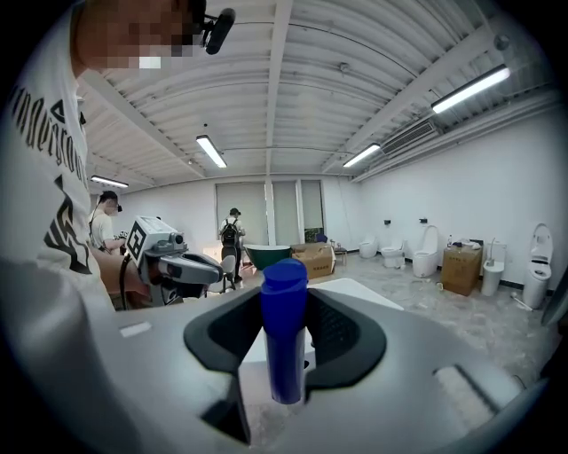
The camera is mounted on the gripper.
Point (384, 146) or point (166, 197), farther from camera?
point (166, 197)
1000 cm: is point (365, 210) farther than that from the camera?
no
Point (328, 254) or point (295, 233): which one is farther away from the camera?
point (295, 233)
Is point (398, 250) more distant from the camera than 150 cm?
yes
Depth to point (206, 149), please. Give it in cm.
195 cm
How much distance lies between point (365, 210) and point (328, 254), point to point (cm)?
278 cm
